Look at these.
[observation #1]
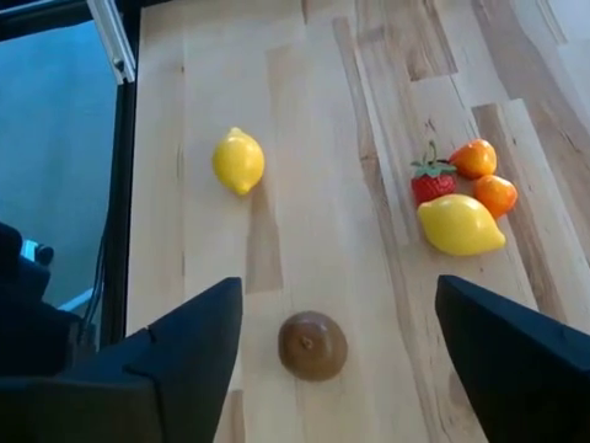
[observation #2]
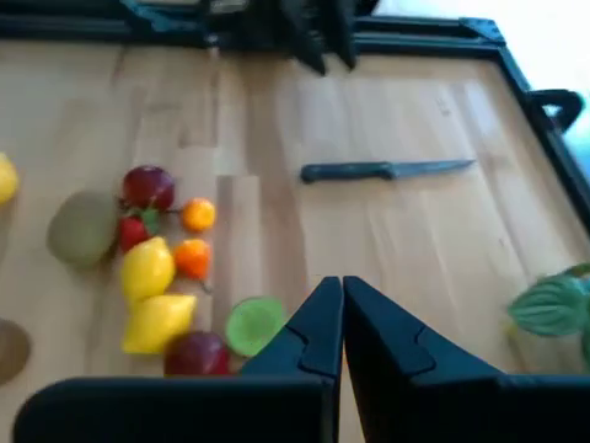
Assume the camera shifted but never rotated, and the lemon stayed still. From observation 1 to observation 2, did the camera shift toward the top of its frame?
Yes.
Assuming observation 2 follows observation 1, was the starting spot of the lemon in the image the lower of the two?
No.
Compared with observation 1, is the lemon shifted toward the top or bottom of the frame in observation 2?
Bottom.
